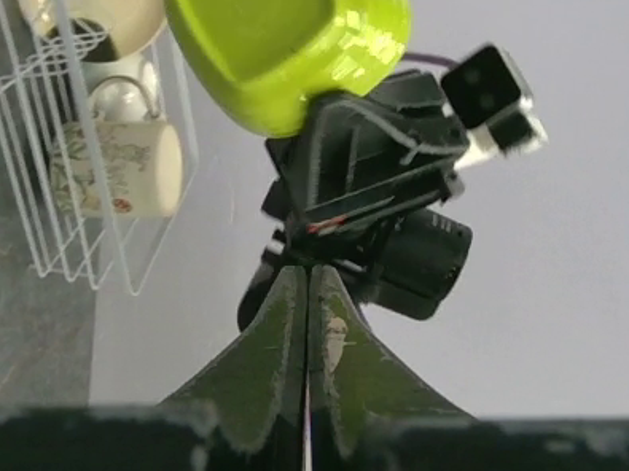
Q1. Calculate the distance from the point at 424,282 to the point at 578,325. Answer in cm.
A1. 48.9 cm

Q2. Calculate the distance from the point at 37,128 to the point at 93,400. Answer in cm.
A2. 35.5 cm

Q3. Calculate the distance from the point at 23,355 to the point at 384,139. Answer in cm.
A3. 50.9 cm

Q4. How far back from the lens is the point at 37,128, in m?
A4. 0.720 m

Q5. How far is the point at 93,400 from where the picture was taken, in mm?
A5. 873 mm

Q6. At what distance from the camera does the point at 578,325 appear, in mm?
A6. 856 mm

